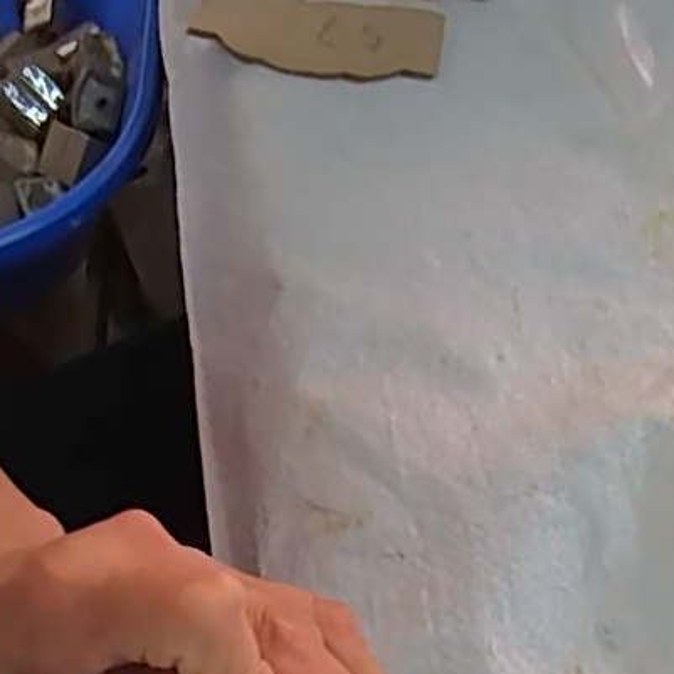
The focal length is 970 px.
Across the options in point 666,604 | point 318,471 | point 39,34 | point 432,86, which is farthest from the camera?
point 39,34

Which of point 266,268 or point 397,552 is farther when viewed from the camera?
point 266,268

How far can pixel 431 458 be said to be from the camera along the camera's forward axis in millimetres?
320

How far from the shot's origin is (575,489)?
30.8 cm

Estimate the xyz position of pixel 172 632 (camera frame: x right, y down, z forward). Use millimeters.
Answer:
(-32, 57, 188)

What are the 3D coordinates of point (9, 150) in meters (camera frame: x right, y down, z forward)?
(-0.203, -0.116, 0.623)

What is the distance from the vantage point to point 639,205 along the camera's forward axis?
390 millimetres

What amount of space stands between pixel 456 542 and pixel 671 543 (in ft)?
0.23

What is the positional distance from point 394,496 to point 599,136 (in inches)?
7.66

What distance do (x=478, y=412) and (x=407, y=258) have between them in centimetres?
7.1

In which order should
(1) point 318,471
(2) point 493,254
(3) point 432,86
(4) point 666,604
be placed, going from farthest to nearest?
(3) point 432,86 → (2) point 493,254 → (1) point 318,471 → (4) point 666,604

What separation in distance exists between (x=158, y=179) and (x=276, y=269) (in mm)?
987

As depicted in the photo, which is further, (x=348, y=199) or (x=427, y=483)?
(x=348, y=199)

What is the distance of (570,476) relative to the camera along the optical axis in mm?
309

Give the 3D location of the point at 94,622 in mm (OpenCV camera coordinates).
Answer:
(-48, 57, 195)

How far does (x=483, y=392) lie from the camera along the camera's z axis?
1.116 ft

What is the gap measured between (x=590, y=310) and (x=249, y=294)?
134mm

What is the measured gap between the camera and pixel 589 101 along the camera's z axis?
424mm

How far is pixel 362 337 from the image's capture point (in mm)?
352

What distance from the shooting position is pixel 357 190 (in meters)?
0.39

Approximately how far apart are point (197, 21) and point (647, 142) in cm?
21.1

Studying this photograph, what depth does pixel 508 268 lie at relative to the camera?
0.37 m

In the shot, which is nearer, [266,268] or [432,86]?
[266,268]
